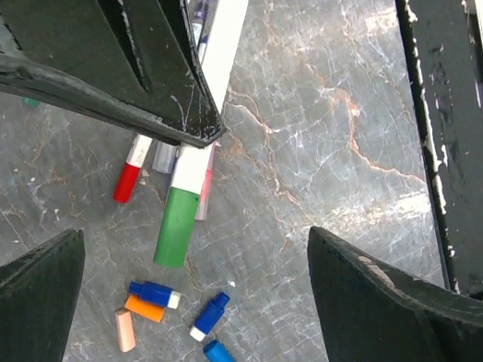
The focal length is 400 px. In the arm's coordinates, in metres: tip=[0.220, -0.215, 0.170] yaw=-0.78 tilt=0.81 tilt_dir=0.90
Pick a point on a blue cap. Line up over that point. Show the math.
Blue cap: at (217, 353)
Spot straight below the gripper: (195, 235)
Gap right in the picture ≈ -0.002 m
Gap up in the picture ≈ -0.122 m
Picture right, in the arm's axes = (cos(yaw), sin(yaw)) = (cos(-0.78), sin(-0.78)) = (0.711, -0.703)
Picture up, in the arm's axes = (-sin(yaw), cos(yaw)) = (0.703, 0.711)
Move = gap right * picture right + gap up * picture up = -0.002 * (0.711, -0.703) + (-0.122) * (0.703, 0.711) = (-0.087, -0.085) m
Goal = tip + move = (0.220, -0.215) + (-0.087, -0.085) = (0.133, -0.300) m
Distance to move = sqrt((-0.087)^2 + (-0.085)^2) = 0.122 m
Lined up to begin with (within 0.02 m)? 0.122 >= 0.02, so no
